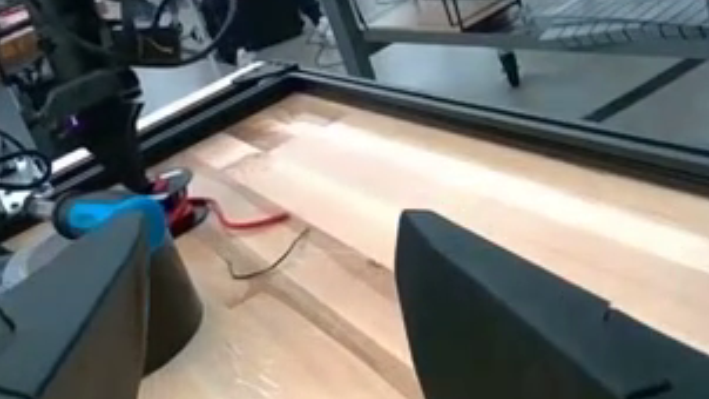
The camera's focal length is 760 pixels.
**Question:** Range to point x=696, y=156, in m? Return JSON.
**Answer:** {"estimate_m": 0.454}

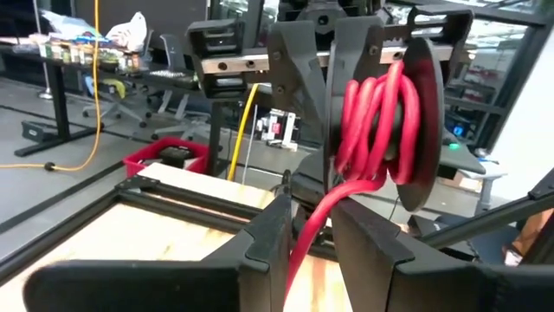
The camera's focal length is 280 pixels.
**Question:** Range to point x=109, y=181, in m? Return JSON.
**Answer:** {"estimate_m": 1.971}

